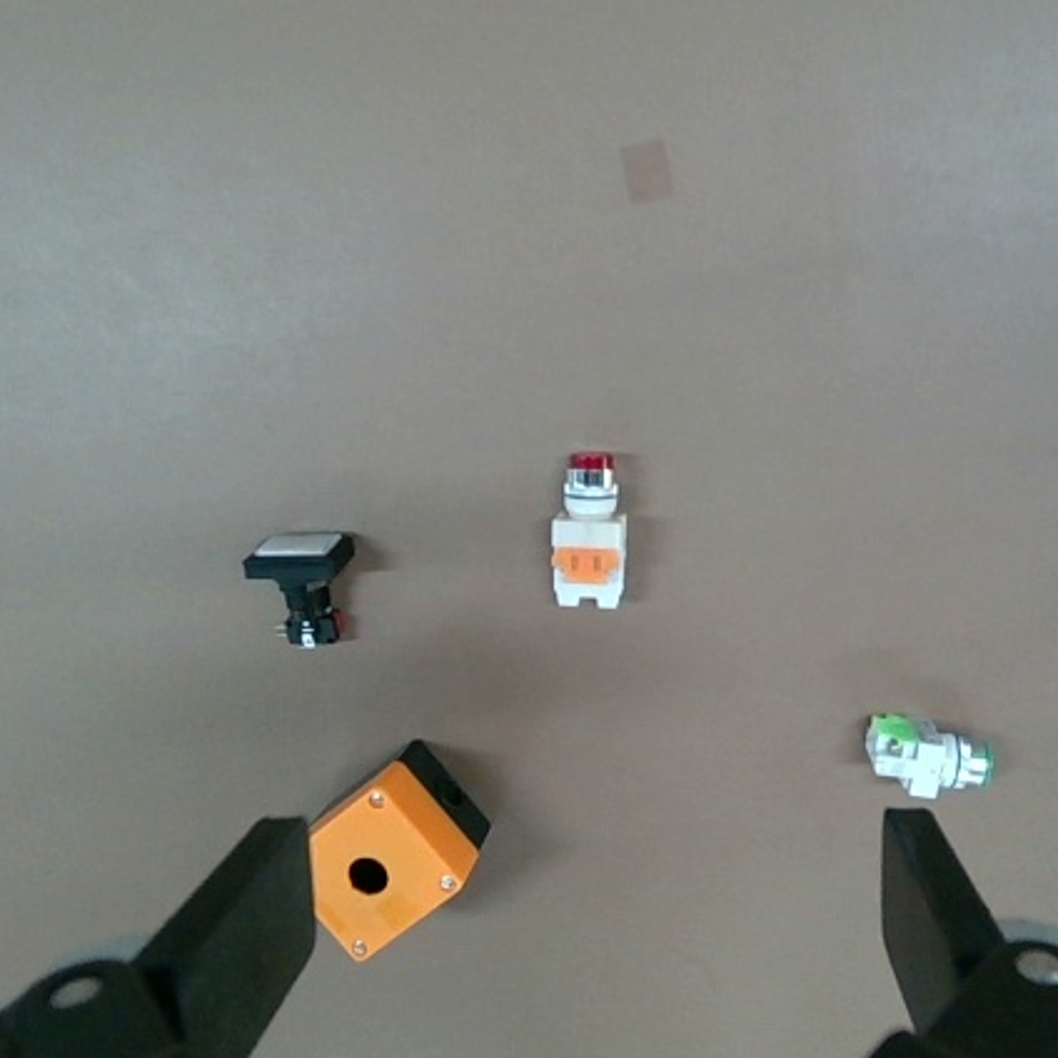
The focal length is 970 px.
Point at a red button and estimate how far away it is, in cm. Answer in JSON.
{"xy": [587, 535], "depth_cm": 51.4}
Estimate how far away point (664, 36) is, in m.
0.496
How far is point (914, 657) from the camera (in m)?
0.538
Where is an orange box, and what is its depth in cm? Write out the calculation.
Location: (388, 847)
Edge pixels: (345, 798), (434, 909)
Size in pixels = √((434 - 345)² + (909 - 798)²) = 142 px
Physical size ≈ 7.5 cm
Depth = focal length · physical size / size in pixels = 970 · 7.5 / 142 = 51.2 cm
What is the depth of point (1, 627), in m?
0.571
